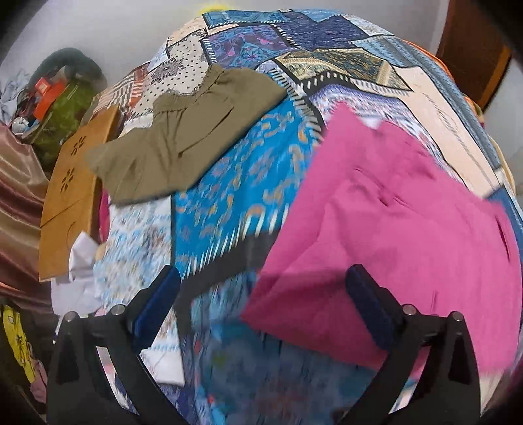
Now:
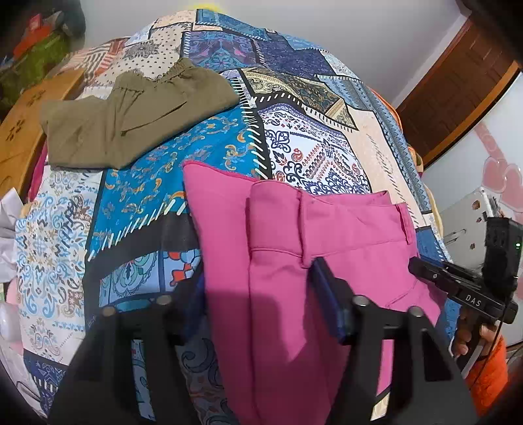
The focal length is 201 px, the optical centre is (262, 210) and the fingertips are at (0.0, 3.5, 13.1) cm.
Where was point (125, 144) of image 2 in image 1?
[185, 165]
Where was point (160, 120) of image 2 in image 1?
[213, 133]
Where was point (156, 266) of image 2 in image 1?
[244, 289]
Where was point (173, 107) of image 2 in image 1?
[222, 116]
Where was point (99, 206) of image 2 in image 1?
[175, 231]
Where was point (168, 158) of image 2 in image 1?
[233, 173]
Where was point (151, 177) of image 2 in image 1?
[221, 195]
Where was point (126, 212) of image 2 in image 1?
[205, 235]
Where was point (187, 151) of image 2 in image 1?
[250, 162]
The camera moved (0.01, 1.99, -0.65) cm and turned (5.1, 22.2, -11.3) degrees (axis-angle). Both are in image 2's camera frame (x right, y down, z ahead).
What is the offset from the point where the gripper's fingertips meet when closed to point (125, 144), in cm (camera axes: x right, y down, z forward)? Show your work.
Match in image 1: (185, 165)
Lens distortion: too large to triangulate
Depth: about 23.5 cm
Right of the camera: about -20.4 cm
Down from the camera: about -9.8 cm
Offset = (right, down, depth) - fingertips = (-20.4, -9.8, 23.5) - (0.0, 3.5, 13.1) = (-20.4, -13.3, 10.4) cm
Is that point where the fingertips would close? no
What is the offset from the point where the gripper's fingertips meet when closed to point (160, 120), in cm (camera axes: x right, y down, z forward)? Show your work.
Match in image 1: (213, 133)
Lens distortion: too large to triangulate
Depth: about 24.4 cm
Right of the camera: about -14.9 cm
Down from the camera: about -13.1 cm
Offset = (right, down, depth) - fingertips = (-14.9, -13.1, 24.4) - (0.0, 3.5, 13.1) = (-14.9, -16.6, 11.3) cm
Is that point where the fingertips would close? no
